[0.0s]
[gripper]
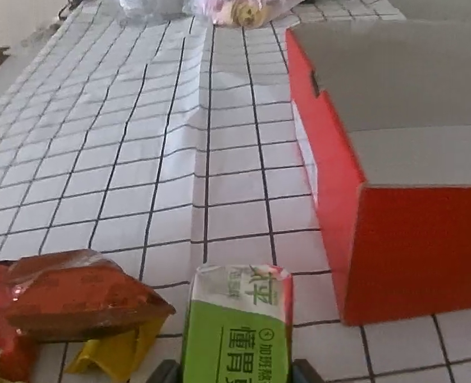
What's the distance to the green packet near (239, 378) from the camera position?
0.12 meters
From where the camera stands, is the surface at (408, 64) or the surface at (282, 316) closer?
the surface at (282, 316)
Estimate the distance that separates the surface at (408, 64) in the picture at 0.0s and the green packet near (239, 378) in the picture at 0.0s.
0.31 meters
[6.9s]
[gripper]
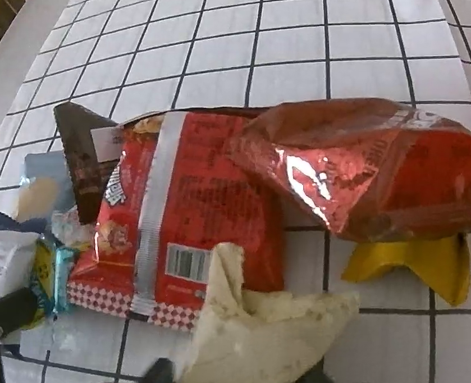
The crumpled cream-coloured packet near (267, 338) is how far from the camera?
0.12 meters
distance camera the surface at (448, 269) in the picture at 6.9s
0.14 meters
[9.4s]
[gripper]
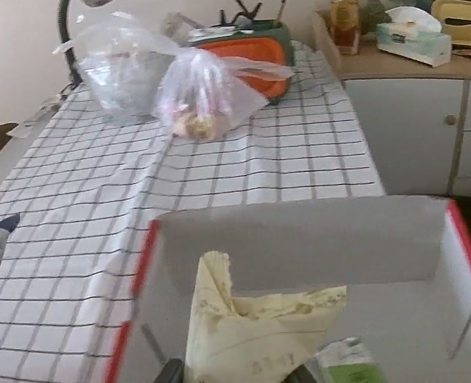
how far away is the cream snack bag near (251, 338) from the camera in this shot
0.12 meters
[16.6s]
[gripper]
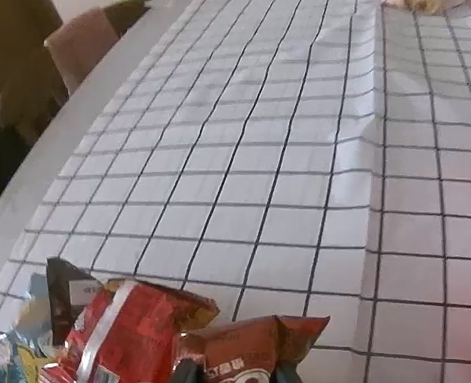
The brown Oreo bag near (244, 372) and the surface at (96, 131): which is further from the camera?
the surface at (96, 131)
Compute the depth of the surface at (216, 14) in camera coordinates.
0.67 meters
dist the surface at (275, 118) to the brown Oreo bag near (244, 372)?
0.33 meters
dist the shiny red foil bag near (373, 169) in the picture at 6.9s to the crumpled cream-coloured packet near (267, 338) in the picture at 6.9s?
0.06 meters
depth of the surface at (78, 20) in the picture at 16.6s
0.82 meters
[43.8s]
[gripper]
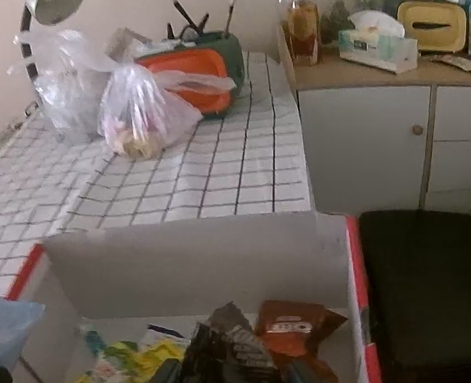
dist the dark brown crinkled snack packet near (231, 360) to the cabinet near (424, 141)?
0.85 meters
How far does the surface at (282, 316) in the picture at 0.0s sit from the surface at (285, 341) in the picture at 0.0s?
0.01 meters
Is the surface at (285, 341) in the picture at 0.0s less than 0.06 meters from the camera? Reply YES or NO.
NO
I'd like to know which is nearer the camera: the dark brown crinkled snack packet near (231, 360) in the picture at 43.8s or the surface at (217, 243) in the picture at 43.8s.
the dark brown crinkled snack packet near (231, 360) in the picture at 43.8s
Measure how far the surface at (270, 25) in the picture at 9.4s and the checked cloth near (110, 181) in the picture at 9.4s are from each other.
0.42 meters
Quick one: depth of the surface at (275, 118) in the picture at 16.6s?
0.41 meters
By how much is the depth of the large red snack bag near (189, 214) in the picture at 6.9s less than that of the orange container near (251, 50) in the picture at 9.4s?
0.53 meters
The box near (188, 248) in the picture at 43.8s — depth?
0.34 meters
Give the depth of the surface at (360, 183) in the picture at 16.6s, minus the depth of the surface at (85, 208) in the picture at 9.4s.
-0.29 meters
